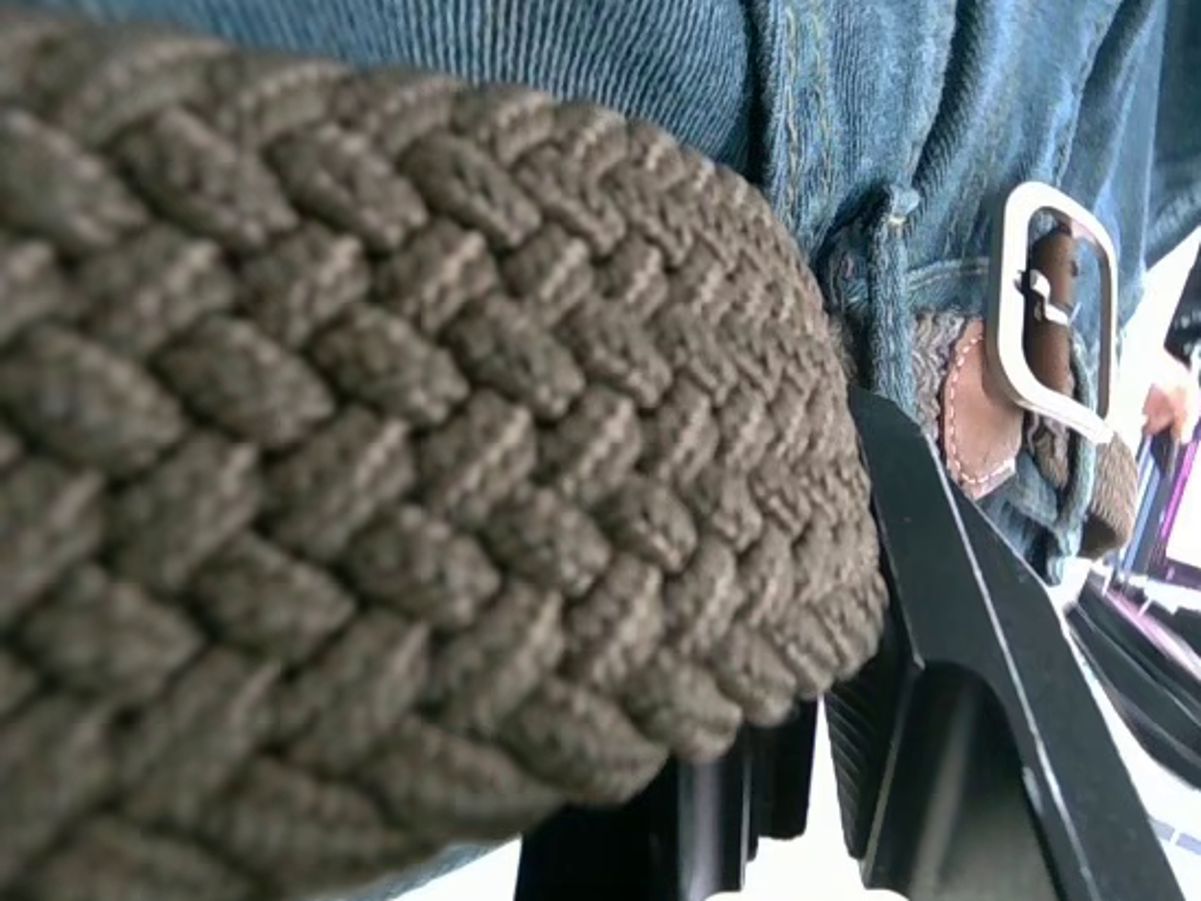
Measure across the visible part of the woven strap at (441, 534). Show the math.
Real size ≈ 4.5 cm
Edge pixels: (441, 80), (441, 845)
Apparent size = 845 - 80 = 765 px
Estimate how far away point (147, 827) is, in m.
0.039
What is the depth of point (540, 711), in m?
0.048
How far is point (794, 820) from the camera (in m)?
0.069
